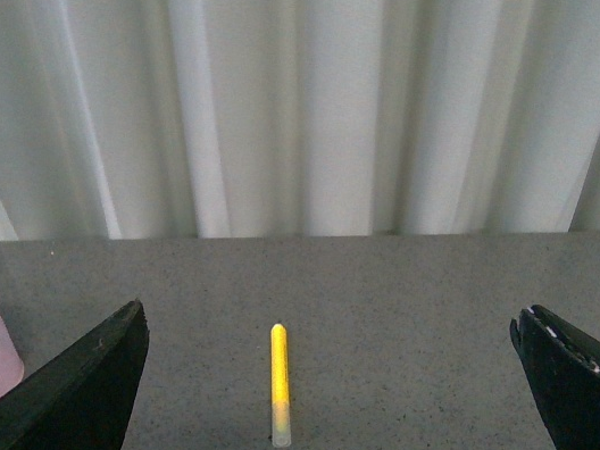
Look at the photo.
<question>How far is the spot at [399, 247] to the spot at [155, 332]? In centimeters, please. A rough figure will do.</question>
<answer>34 centimeters</answer>
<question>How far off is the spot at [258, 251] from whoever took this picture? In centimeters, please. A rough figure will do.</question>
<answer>61 centimeters</answer>
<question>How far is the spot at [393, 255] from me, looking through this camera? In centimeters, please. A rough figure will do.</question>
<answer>61 centimeters</answer>
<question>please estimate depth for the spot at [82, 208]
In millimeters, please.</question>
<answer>664 millimeters</answer>
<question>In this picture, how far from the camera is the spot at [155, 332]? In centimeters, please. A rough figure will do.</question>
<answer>48 centimeters</answer>
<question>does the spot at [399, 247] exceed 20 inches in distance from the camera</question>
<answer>yes</answer>
